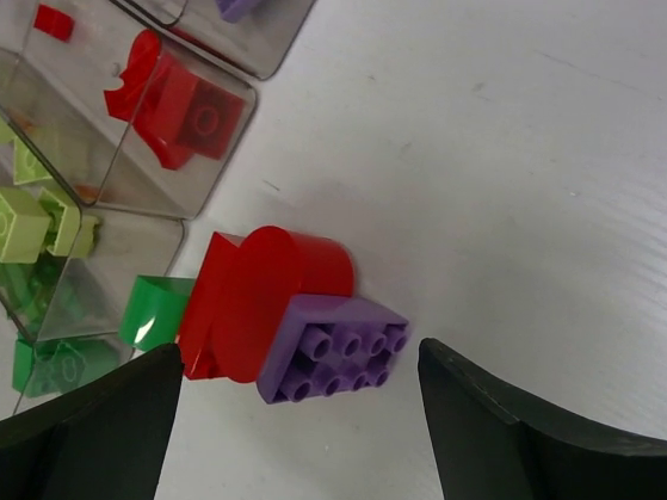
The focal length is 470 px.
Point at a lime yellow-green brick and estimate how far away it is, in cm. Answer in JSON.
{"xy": [16, 223], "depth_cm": 25.6}
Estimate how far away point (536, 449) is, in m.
0.07
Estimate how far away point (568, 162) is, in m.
0.16
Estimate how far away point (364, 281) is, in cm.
20.1
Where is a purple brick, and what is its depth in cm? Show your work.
Pixel: (335, 345)
Endpoints: (332, 296), (332, 394)
Span in the image = 394 - 296 = 98 px
Actual span: about 3.5 cm
Distance from the camera = focal length * actual span / span in the image = 470 * 3.5 / 98 = 16.8 cm
